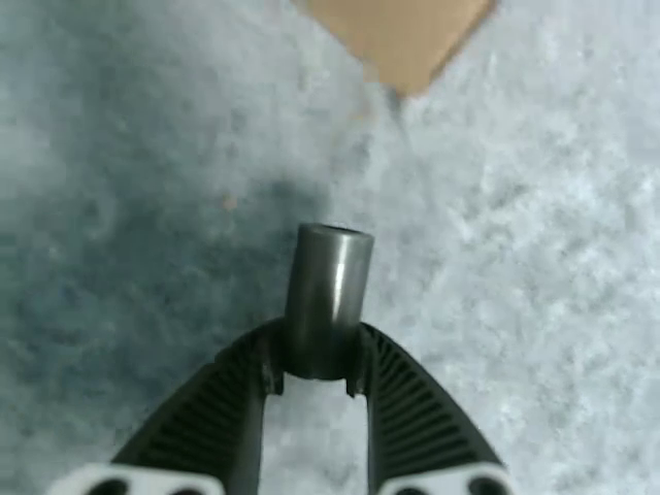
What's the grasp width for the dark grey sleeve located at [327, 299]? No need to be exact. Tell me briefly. Roughly 2 cm.
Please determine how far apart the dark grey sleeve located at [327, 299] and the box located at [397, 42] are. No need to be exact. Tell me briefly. It comes to 8 cm.
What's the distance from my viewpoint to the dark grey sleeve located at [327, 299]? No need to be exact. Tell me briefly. 11 cm, roughly.
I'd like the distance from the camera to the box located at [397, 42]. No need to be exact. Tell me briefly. I'd estimate 13 cm.
